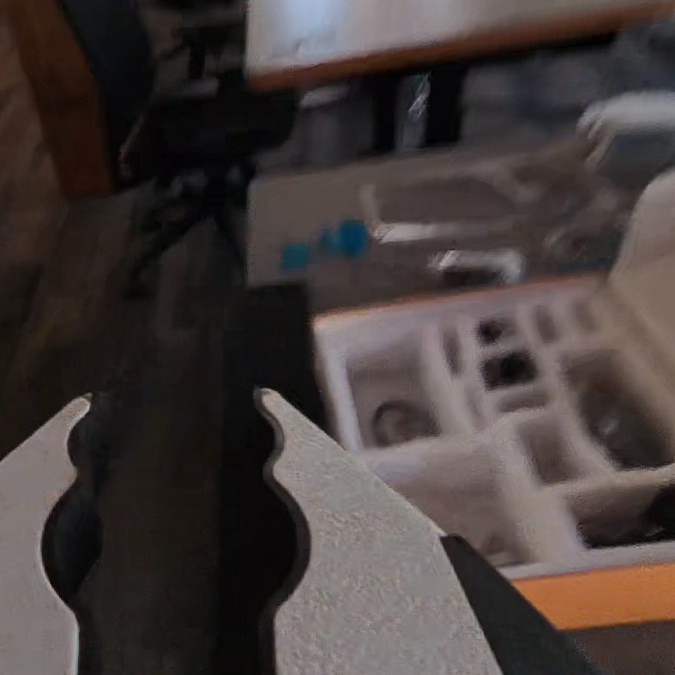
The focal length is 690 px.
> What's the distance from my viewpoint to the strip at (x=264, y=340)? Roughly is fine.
82cm
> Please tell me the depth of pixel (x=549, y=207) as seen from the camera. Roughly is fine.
103cm
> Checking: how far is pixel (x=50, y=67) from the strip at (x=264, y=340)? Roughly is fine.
210cm
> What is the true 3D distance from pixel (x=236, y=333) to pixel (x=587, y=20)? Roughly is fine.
95cm
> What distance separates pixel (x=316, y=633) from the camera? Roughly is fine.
8cm
